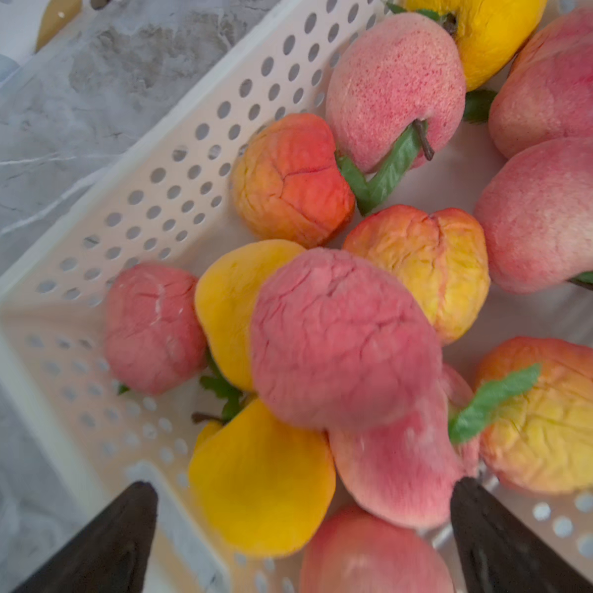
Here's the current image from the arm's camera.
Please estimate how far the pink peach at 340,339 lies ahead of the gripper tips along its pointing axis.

17 mm.

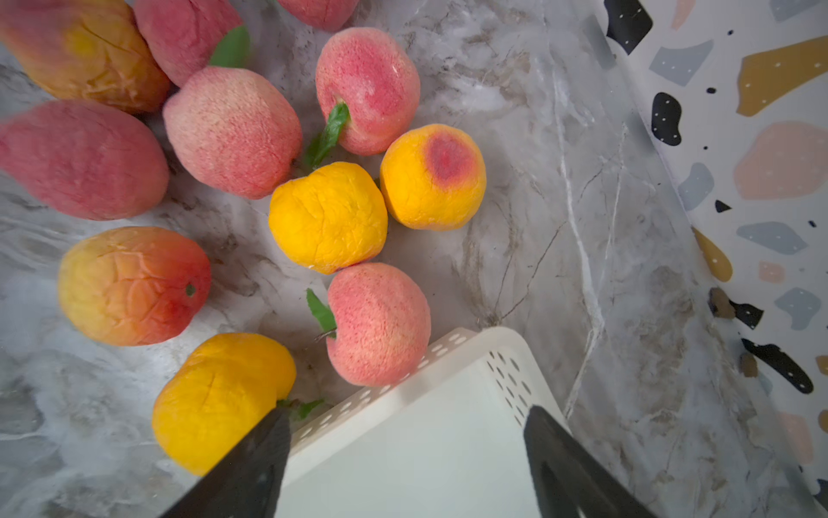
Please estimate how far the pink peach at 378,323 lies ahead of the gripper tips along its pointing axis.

67 mm.

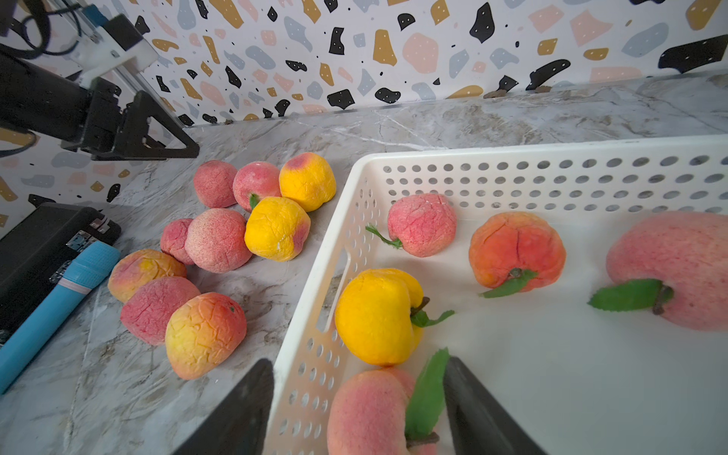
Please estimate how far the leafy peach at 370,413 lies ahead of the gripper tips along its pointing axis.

23 mm.

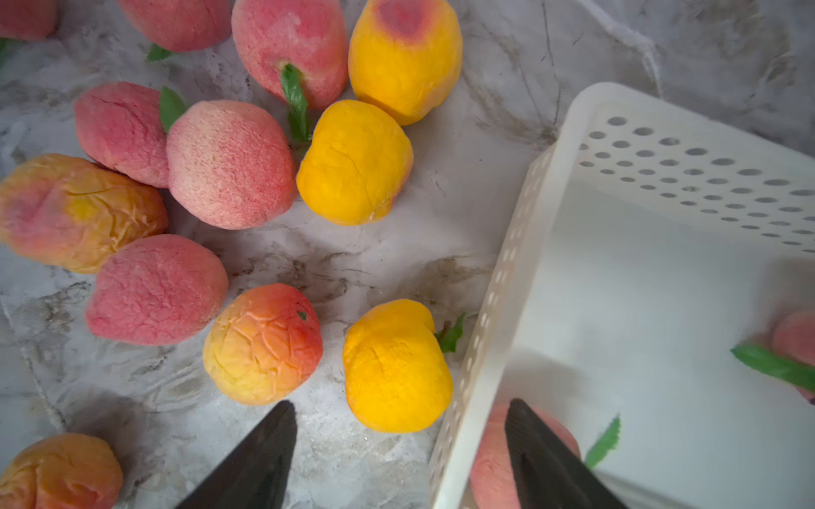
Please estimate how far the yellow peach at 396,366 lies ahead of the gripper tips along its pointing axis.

47 mm.

